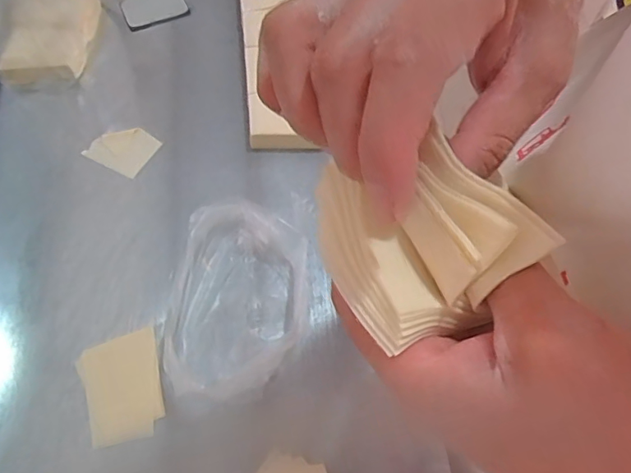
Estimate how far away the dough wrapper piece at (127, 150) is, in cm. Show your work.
Endpoints: (81, 154), (162, 143)
True size ~ 11.2 cm
Size in the image = sqrt((162 - 81)**2 + (154 - 143)**2) = 82 px
Focal length ~ 500 px
Depth = focal length * true size / size in the image = 500 * 11.2 / 82 = 68.3 cm
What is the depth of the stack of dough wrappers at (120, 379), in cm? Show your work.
Endpoints: (114, 338), (135, 439)
True size ~ 11.4 cm
Size in the image = sqrt((135 - 114)**2 + (439 - 338)**2) = 103 px
Depth = focal length * true size / size in the image = 500 * 11.4 / 103 = 55.3 cm
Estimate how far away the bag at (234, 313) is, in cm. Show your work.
Endpoints: (261, 208), (214, 400)
True size ~ 22.5 cm
Size in the image = sqrt((261 - 214)**2 + (400 - 208)**2) = 198 px
Depth = focal length * true size / size in the image = 500 * 22.5 / 198 = 56.8 cm
